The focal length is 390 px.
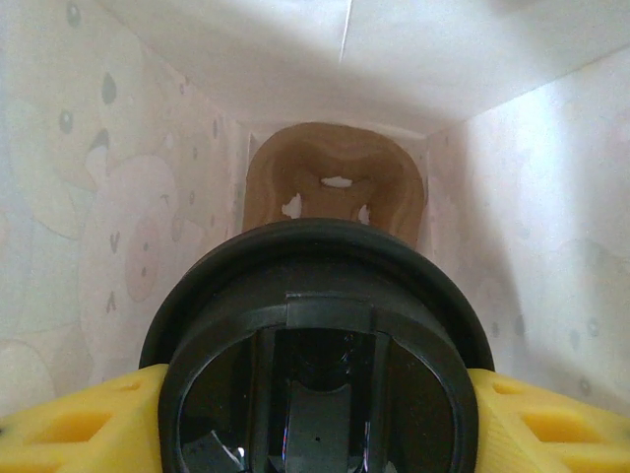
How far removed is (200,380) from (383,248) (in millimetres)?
48

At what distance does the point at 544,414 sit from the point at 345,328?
40 mm

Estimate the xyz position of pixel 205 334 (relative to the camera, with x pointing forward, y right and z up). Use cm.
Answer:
(7.3, -2.1, -1.8)

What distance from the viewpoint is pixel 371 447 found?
0.078m

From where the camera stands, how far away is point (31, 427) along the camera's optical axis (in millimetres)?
65

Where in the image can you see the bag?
(94, 197)

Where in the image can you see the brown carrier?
[335, 187]

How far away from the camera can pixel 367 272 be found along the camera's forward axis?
89mm

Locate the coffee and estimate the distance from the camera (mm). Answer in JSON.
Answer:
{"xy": [320, 305], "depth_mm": 71}

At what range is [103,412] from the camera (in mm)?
70

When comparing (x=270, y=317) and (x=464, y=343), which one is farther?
(x=464, y=343)

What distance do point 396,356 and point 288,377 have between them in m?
0.022

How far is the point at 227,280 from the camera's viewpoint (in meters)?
0.092

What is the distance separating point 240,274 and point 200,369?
0.95 inches

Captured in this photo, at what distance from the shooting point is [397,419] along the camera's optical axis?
0.078 m

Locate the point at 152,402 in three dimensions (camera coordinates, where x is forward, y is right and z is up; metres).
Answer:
(0.077, -0.033, -0.033)

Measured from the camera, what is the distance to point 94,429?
68 mm

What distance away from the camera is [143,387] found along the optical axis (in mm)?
79
